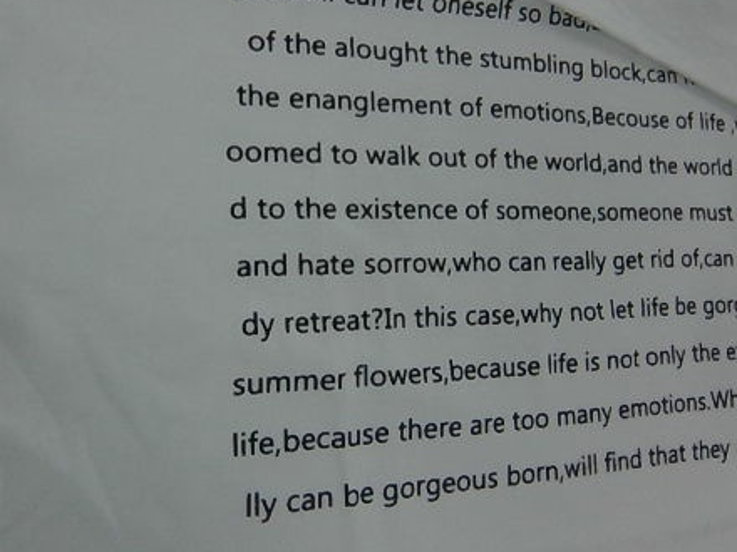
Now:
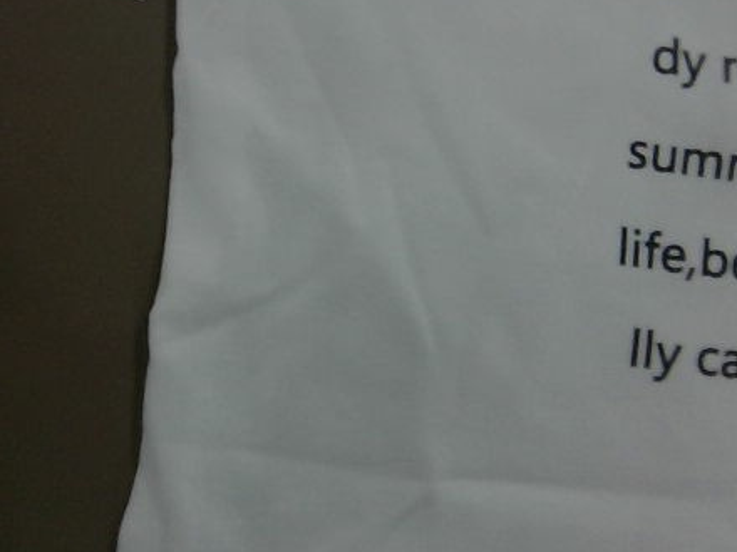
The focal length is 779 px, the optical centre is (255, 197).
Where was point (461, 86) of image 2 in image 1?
[124, 367]
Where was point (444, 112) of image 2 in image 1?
[115, 386]
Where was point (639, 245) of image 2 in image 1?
[244, 441]
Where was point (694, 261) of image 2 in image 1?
[279, 444]
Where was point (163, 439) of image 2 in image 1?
out of view
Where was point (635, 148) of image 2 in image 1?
[237, 382]
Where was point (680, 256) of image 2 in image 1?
[270, 443]
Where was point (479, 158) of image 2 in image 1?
[140, 411]
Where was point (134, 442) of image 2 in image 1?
out of view
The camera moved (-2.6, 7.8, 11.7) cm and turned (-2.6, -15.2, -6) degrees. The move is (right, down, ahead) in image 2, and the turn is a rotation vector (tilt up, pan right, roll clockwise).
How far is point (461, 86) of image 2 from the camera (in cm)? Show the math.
Same point in image 1: (124, 367)
Lens distortion: small
With the camera's turn undone = (124, 367) rotated by (2.6, 15.2, 6) degrees = (317, 325)
Disparity in y = 325 - 86 = 239 px
Pixels from centre = 325 - 197 = 128 px
Depth = (focal length * move down - pixels from centre * move ahead) / disparity = (779 * 7.8 - 128 * 11.7) / 239 = (6076.2 - 1497.6) / 239 = 4578.6 / 239 = 19.2 cm
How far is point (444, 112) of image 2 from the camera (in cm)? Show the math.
Same point in image 1: (115, 386)
Lens distortion: small
With the camera's turn undone = (115, 386) rotated by (2.6, 15.2, 6) degrees = (307, 342)
Disparity in y = 342 - 112 = 230 px
Pixels from centre = 342 - 197 = 145 px
Depth = (focal length * move down - pixels from centre * move ahead) / disparity = (779 * 7.8 - 145 * 11.7) / 230 = (6076.2 - 1696.5) / 230 = 4379.7 / 230 = 19.0 cm
